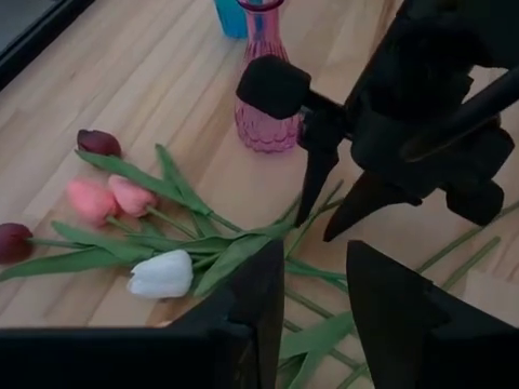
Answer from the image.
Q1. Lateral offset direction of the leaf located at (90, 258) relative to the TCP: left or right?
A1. Left, that's it.

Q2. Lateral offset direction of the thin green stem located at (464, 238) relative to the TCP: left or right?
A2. Right, that's it.

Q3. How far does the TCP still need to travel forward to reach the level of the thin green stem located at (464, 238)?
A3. It's 7.0 in.

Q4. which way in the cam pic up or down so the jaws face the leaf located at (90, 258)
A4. Down, in the camera frame.

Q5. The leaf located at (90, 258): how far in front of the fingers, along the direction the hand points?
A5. The leaf located at (90, 258): 6.4 in.

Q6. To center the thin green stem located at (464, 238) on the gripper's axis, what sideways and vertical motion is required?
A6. Go 5.7 in right and 3.2 in down.

